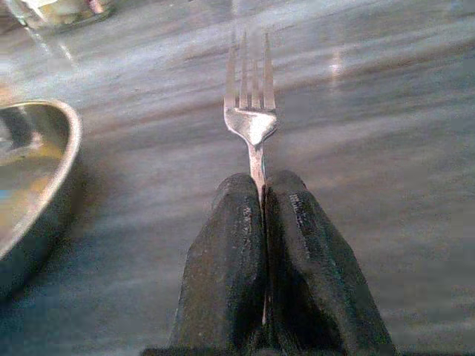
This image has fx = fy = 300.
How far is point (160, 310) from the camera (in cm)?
9.6
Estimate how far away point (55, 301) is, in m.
0.109
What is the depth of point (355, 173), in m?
0.112
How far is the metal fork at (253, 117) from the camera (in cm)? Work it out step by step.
Real size ≈ 2.4 cm
Edges: (224, 119), (275, 116)
Size in the image = √((275 - 224)² + (119 - 116)²) = 51 px
Distance from the camera = focal length · real size / size in the image = 300 · 2.4 / 51 = 14.1 cm
